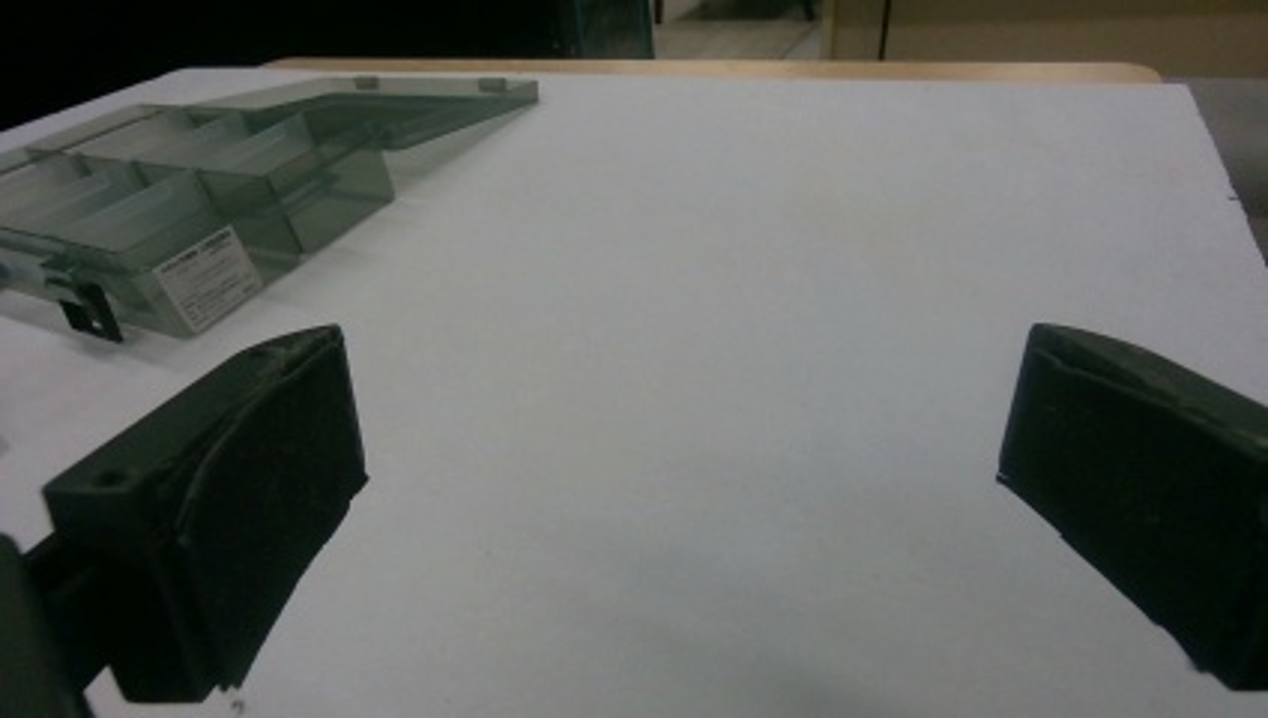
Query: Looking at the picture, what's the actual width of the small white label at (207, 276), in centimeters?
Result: 3.1 centimeters
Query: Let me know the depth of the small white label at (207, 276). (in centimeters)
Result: 25.3 centimeters
